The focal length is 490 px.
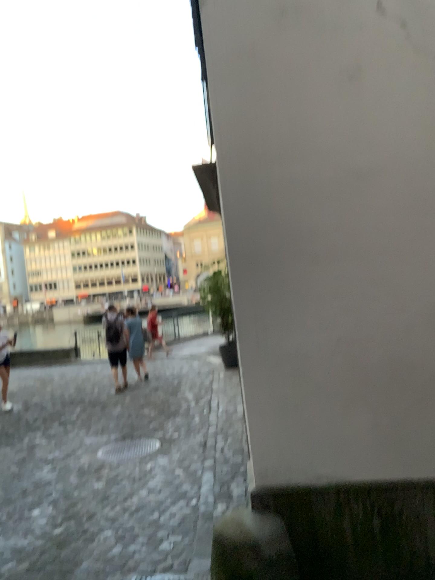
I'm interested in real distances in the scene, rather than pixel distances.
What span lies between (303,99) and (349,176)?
1.43 ft

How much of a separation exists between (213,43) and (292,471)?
2146mm

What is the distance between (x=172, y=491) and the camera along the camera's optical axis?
13.7 feet

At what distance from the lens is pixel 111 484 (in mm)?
4363

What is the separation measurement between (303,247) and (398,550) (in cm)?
152

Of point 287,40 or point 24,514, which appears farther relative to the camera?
point 24,514

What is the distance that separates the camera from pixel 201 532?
338cm

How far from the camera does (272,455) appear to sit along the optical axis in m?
2.41

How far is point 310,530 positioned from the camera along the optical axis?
7.77 ft

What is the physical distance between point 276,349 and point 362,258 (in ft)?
1.99

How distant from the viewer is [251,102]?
240 centimetres

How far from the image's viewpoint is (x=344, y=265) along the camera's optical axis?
2355mm

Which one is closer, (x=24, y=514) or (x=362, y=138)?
(x=362, y=138)

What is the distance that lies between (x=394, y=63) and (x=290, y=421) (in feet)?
5.88

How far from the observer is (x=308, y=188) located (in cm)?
236

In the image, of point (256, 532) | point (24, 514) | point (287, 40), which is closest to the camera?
point (256, 532)

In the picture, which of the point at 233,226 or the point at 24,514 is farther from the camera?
the point at 24,514

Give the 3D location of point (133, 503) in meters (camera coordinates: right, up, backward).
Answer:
(-0.68, -1.79, -3.97)

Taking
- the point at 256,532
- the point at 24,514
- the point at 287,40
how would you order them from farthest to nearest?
the point at 24,514 → the point at 287,40 → the point at 256,532

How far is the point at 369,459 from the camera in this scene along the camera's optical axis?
92.7 inches

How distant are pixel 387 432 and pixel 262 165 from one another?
1.43 meters

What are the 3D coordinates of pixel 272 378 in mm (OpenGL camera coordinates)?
(274, -469, -2406)

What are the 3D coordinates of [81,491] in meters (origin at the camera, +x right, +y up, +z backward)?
(-1.17, -1.80, -4.22)
